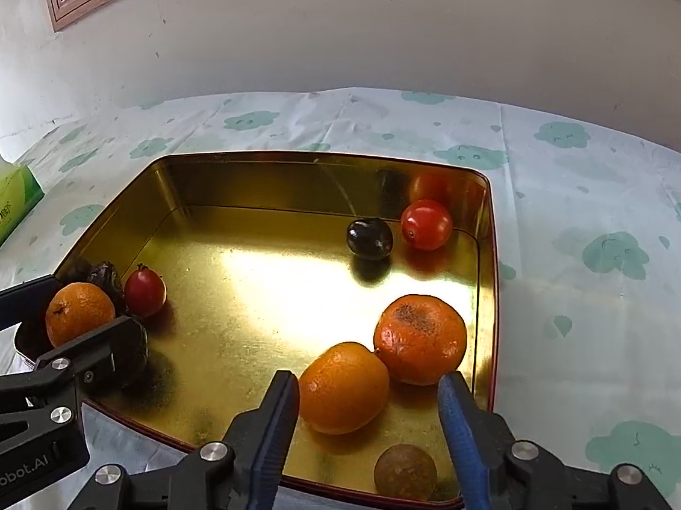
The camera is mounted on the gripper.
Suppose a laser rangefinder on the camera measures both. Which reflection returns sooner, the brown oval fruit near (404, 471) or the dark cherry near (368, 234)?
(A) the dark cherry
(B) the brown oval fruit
(B) the brown oval fruit

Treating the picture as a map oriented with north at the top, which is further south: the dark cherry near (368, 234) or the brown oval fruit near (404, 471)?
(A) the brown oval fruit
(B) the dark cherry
(A) the brown oval fruit

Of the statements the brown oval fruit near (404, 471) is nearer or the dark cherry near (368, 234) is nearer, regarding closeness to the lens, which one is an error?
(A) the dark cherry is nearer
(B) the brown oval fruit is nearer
(A) the dark cherry is nearer

